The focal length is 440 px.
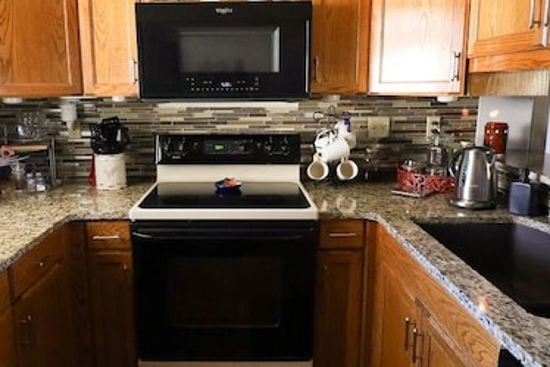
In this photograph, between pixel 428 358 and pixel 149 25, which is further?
pixel 149 25

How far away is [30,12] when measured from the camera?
64.0 inches

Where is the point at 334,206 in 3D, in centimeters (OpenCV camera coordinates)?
(23, 9, 185)

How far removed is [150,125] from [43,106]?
551mm

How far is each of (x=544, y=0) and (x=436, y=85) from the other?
22.5 inches

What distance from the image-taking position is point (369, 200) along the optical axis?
1.95 metres

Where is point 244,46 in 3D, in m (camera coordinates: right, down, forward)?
(-0.13, -0.56, 1.77)

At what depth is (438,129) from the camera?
2298 mm

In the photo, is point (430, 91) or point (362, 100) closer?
point (430, 91)

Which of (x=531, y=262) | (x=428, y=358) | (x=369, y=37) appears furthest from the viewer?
(x=369, y=37)

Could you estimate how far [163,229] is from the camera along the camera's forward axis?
1.67 m

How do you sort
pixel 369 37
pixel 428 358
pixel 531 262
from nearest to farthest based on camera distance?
pixel 428 358 < pixel 531 262 < pixel 369 37

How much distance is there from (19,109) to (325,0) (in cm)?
157

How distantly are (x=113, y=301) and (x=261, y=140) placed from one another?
98 cm

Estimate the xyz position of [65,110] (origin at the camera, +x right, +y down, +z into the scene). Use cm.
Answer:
(-104, -36, 209)

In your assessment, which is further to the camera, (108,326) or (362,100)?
(362,100)

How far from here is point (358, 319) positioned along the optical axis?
1908 mm

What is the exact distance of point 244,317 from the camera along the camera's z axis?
181 cm

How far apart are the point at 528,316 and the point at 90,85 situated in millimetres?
1733

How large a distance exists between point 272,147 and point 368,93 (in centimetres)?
50

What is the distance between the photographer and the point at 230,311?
5.89 feet

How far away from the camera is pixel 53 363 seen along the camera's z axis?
5.35 feet

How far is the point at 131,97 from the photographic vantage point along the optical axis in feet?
6.17
